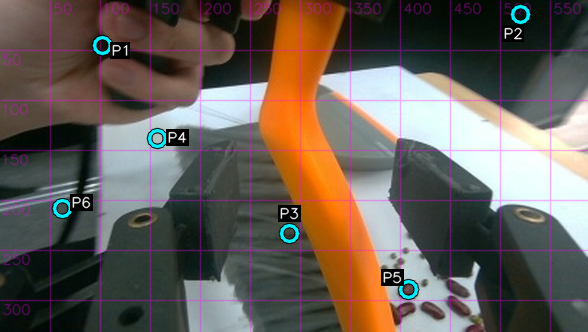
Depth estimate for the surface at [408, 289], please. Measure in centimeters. 22.7
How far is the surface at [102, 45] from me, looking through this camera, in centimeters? 15.4
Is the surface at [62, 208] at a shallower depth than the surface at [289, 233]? Nope
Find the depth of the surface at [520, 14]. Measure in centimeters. 112.9
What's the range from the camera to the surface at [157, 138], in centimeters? 35.6
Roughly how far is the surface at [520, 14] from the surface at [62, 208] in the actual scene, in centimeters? 186.3
